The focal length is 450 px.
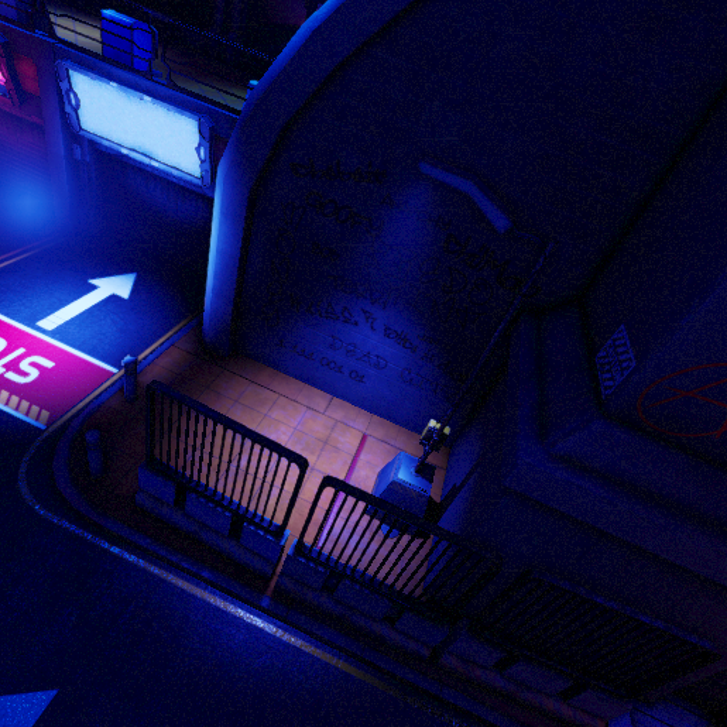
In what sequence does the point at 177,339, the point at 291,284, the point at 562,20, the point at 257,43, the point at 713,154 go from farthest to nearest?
the point at 257,43 → the point at 177,339 → the point at 291,284 → the point at 562,20 → the point at 713,154

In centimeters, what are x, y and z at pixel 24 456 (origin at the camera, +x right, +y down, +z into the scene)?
(-578, 156, 781)

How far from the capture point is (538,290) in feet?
25.4

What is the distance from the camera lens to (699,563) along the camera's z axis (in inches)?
207

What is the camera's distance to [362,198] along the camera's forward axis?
7.71 meters

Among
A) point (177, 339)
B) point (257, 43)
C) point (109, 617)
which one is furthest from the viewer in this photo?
point (257, 43)

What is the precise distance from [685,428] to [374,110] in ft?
19.8

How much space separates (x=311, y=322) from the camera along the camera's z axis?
9611mm

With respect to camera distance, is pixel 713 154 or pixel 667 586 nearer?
pixel 713 154

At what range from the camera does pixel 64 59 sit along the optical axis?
9247 mm

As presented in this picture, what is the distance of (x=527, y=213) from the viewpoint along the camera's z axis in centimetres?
706

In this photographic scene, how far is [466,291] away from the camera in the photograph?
8143mm

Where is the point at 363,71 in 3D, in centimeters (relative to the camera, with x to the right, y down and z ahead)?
(0, -445, 655)

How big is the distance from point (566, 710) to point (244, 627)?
4.85 m

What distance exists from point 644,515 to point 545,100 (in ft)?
18.0

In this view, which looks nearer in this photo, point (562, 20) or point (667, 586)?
point (562, 20)

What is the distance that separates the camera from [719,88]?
551cm

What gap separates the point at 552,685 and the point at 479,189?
22.6ft

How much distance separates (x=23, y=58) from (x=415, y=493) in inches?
517

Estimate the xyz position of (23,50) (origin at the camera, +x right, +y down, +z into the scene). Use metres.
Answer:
(-7.67, -7.08, 9.66)

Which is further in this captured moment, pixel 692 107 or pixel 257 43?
pixel 257 43

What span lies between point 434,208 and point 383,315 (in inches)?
93.9

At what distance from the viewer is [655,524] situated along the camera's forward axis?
5.12 metres
